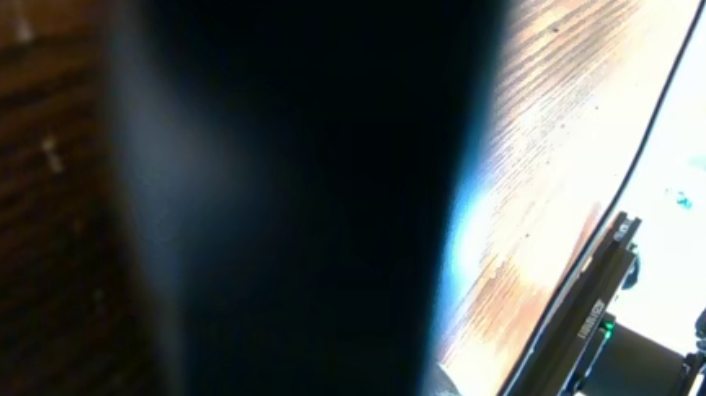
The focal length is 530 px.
- What is the depth value of pixel [638, 382]?
1) 36.9 cm 2) 55.7 cm
- 1
- What is the depth value of pixel [517, 43]?
1) 11.4 cm 2) 17.4 cm 3) 7.5 cm
- 1
- What is the depth value of pixel [162, 258]?
1) 5.6 cm 2) 3.7 cm
- 1
